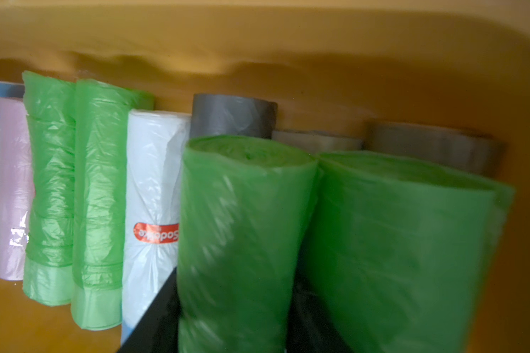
To get farther from the white roll at (157, 129), which way should the gripper slide sideways in the camera's view, right or left? right
With the camera turned upside down around its lens axis, which side of the bright green plastic trash-bag roll at (407, 225) would the plain grey roll at (223, 115) be on, left or right? right
With one ping from a sonar on the camera, would it pick up the echo off the bright green plastic trash-bag roll at (407, 225) before the one off the plain grey roll at (223, 115)? yes
Which wording, farther from or closer to, turns 'the white roll at (157, 129) is ___ the lens than the bright green plastic trash-bag roll at (407, 225)' into a correct statement? farther from
If the bright green plastic trash-bag roll at (407, 225) and the plain grey roll at (223, 115) are sorted by x with reverse=False, which ends up last, the plain grey roll at (223, 115) or the bright green plastic trash-bag roll at (407, 225)? the bright green plastic trash-bag roll
